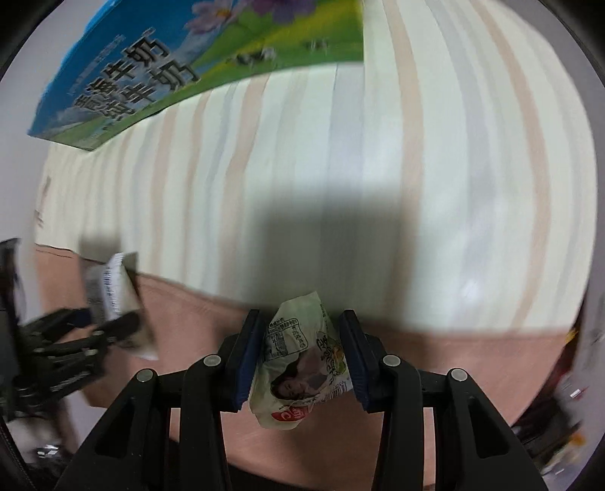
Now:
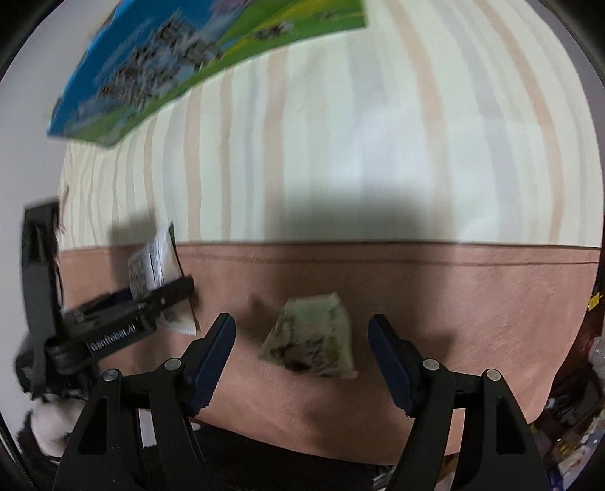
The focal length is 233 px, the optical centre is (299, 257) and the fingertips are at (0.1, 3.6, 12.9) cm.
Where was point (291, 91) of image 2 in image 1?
[262, 135]
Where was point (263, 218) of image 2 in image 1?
[218, 273]
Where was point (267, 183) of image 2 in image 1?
[224, 240]
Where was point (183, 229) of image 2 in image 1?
[145, 261]
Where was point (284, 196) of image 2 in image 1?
[240, 256]
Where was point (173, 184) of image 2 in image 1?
[139, 210]
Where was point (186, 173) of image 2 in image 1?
[151, 205]
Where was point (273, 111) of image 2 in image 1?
[239, 158]
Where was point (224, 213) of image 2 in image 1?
[183, 257]
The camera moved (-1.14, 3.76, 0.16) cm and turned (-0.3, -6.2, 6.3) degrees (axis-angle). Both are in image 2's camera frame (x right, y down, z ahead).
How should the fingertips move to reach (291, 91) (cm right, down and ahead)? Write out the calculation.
Match in image 1: (262, 135)
Lens distortion: too large to triangulate
Depth by eye ≈ 12.3 cm
Right of the camera ≈ -0.5 cm
Down from the camera ≈ -10.8 cm
From the fingertips = (right, down, depth) − fingertips = (-0.5, -10.8, 12.3) − (0.1, 3.6, 12.9) = (-0.6, -14.4, -0.6) cm
Between the fingers? no
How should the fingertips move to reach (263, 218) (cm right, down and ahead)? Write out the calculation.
Match in image 1: (218, 273)
Lens distortion: small
Corrected for the turn = (218, 273) rotated by (0.3, 6.2, -6.3) degrees = (247, 278)
Parallax in y = 278 − 218 = 60 px
Pixels from centre = 278 − 257 = 21 px
Depth = (focal length × move down − pixels from centre × move ahead) / parallax = (233 × 3.76 − 21 × 0.16) / 60 = (876.08 − 3.36) / 60 = 872.72 / 60 = 14.5 cm
Right of the camera = (x − centre x) × depth / focal length = (263 − 299) × 14.5 / 233 = -2.2 cm
Down from the camera = (y − centre y) × depth / focal length = (218 − 257) × 14.5 / 233 = -2.4 cm
From the fingertips = (right, down, depth) − fingertips = (-2.2, -2.4, 14.5) − (0.1, 3.6, 12.9) = (-2.3, -6.0, 1.6) cm
Between the fingers? no
